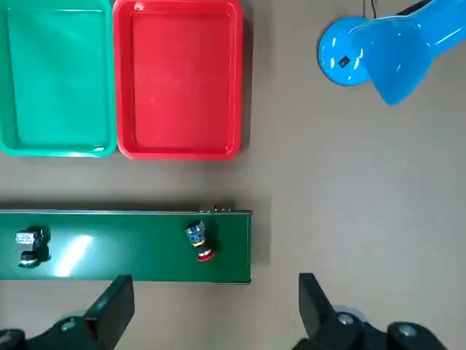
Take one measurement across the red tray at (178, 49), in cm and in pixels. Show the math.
True size ≈ 26.0 cm
Edge pixels: (116, 80), (241, 80)
Size in the image = 241 - 116 = 125 px
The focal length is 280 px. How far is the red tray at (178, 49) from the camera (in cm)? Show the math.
Depth = focal length × true size / size in the image = 280 × 26.0 / 125 = 58.2 cm
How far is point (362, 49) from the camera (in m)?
0.317
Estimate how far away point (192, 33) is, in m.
0.595
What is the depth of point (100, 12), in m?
0.588
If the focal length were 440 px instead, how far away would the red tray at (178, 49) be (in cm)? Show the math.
Depth = focal length × true size / size in the image = 440 × 26.0 / 125 = 91.5 cm
